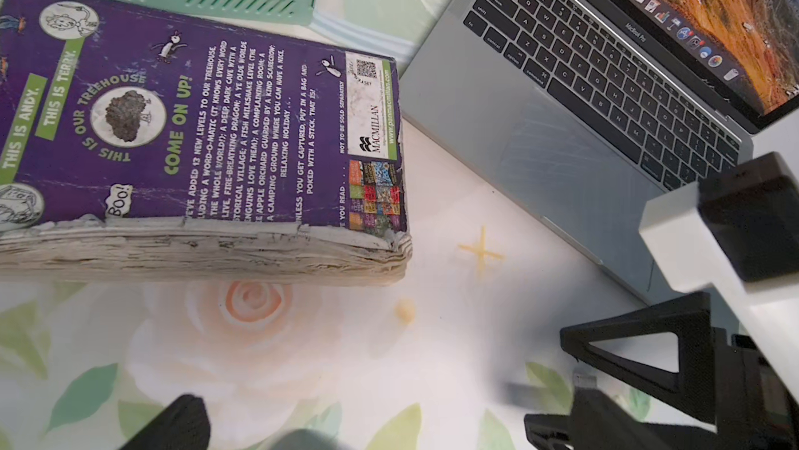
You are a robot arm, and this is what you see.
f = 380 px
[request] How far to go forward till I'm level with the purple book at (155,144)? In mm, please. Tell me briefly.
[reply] The purple book at (155,144) is 103 millimeters ahead.
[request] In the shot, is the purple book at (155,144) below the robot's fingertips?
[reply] No.
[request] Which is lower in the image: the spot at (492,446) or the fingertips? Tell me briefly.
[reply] In the image, the spot at (492,446) appears lower than the fingertips.
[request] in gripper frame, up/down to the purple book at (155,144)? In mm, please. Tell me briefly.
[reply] Offset is 22 millimeters up.
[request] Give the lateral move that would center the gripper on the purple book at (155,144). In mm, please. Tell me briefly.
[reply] Approximately 107 millimeters to the left.
